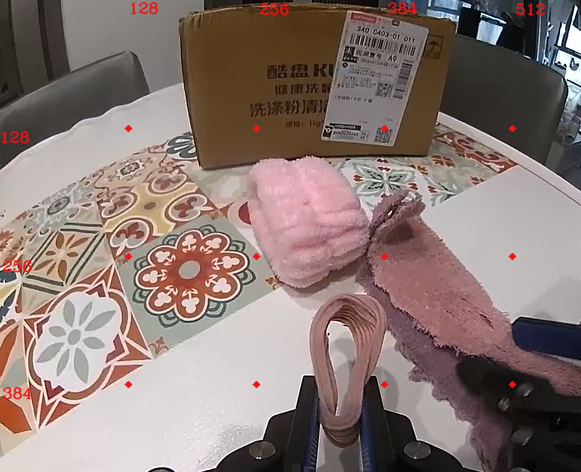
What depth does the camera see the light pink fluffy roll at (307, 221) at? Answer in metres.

0.17

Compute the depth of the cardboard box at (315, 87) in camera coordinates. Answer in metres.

0.27

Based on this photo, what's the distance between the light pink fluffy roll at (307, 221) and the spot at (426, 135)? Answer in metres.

0.21

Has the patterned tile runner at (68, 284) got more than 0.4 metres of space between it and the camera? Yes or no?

no

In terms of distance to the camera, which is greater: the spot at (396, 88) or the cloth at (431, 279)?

spot at (396, 88)

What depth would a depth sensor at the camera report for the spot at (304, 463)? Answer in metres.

0.07

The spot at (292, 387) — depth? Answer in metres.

0.15

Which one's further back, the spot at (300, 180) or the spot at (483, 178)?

spot at (483, 178)

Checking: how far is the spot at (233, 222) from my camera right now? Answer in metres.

0.25

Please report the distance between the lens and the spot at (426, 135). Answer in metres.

0.32

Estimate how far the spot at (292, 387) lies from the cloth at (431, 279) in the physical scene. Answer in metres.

0.10

